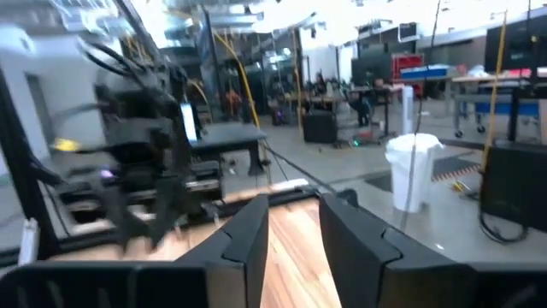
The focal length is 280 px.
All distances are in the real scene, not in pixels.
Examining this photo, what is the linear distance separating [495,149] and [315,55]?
3.92 m

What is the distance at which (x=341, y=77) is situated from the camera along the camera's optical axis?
5.26 metres

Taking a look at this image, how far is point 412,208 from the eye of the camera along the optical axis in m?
2.36

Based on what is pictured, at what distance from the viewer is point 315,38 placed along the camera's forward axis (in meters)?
5.27

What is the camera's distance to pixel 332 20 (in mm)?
5163

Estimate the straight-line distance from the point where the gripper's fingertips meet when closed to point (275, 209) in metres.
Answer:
0.72

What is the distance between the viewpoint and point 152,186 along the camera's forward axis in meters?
0.33

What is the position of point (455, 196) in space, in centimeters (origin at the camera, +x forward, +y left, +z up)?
(258.0, -172.9, -37.2)

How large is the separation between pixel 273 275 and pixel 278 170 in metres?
3.19

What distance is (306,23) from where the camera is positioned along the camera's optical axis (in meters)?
5.21

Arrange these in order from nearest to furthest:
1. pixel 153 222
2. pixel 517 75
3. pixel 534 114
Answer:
pixel 153 222
pixel 517 75
pixel 534 114

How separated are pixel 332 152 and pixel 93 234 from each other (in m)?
3.90

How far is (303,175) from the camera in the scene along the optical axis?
346.5cm

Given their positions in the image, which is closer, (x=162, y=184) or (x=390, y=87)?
(x=162, y=184)

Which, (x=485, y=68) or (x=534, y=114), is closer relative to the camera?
(x=485, y=68)

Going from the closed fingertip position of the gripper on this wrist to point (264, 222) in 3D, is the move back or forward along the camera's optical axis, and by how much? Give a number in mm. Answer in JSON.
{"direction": "back", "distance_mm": 25}

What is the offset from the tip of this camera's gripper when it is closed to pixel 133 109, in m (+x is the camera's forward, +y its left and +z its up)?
(0.210, 0.170, 0.072)

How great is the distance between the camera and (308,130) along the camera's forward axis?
16.129 feet

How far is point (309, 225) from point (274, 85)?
16.772 feet

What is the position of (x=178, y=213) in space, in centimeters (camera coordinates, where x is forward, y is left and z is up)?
(32.8, 11.0, -6.7)

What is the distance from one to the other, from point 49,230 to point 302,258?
608 mm

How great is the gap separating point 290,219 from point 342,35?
5254mm

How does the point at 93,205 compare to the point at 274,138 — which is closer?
the point at 93,205

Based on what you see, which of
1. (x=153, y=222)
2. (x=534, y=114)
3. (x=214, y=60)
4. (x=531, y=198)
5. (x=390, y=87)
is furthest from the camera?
(x=390, y=87)

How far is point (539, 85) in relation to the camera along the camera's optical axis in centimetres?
225.2

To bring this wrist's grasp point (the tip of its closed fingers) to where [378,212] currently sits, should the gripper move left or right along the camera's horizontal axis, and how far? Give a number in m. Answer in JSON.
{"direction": "right", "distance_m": 0.914}

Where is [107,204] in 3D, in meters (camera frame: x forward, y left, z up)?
(0.300, 0.179, -0.051)
